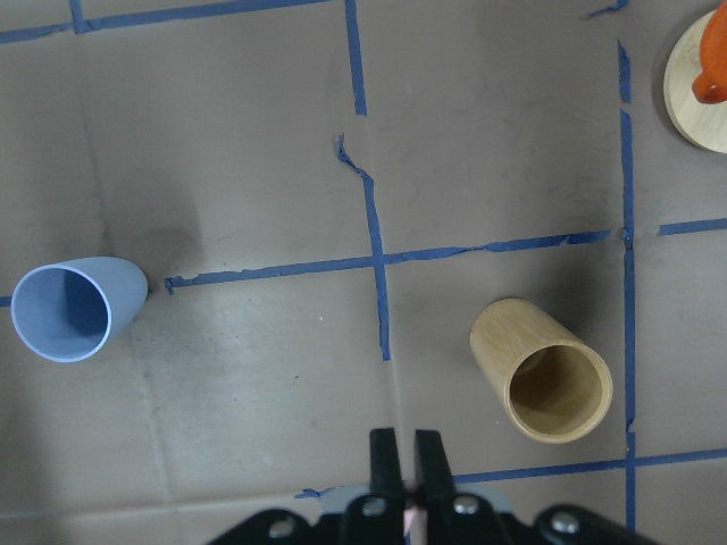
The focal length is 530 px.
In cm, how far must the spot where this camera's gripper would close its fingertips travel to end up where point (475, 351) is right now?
34.7

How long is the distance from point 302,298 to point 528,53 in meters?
0.305

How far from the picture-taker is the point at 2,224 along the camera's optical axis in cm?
50.2

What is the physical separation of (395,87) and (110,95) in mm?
260

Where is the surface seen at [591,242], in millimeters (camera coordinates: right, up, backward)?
(210, 25, -499)

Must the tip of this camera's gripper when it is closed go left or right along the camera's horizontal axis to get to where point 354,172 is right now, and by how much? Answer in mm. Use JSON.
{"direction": "left", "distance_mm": 25}

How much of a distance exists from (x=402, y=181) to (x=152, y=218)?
0.786 feet

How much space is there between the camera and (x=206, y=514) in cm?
56.1

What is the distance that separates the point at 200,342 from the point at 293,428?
0.425 ft

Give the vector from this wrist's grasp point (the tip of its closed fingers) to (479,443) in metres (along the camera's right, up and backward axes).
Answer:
(0.102, -0.120, -0.381)

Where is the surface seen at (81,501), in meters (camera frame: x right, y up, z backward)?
(-0.309, -0.249, -0.559)

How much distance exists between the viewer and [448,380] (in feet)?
1.731

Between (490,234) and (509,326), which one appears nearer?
(509,326)

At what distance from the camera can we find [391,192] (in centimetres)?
49.2

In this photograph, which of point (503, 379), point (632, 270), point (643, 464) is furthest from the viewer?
point (643, 464)

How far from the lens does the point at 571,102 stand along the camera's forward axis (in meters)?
0.474

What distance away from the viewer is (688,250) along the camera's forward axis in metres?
0.499

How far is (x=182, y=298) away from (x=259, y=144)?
16.8 cm

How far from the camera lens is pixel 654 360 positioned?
0.521 metres

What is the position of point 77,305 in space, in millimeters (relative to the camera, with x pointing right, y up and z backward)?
(-267, -34, -479)

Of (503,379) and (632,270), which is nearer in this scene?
(503,379)

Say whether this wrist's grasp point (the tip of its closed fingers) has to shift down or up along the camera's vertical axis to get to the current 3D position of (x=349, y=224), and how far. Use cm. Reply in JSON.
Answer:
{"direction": "up", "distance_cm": 10.3}

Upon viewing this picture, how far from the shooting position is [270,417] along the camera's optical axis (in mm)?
537

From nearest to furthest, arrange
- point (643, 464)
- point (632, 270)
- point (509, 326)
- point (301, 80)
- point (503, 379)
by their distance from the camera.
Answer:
point (503, 379) < point (509, 326) < point (301, 80) < point (632, 270) < point (643, 464)

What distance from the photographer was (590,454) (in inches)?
21.33

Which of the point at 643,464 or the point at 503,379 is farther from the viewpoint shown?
the point at 643,464

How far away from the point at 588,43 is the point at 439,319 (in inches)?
11.20
